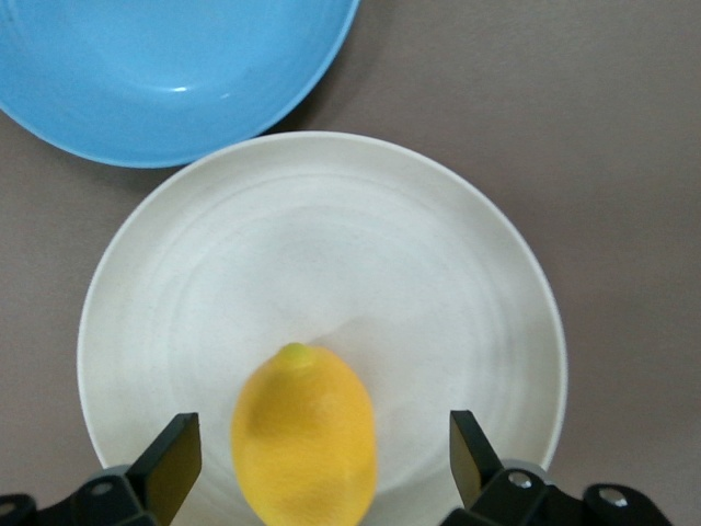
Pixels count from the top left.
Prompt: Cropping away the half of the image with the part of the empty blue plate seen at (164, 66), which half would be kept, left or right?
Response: right

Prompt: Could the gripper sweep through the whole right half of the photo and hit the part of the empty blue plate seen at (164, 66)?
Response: no

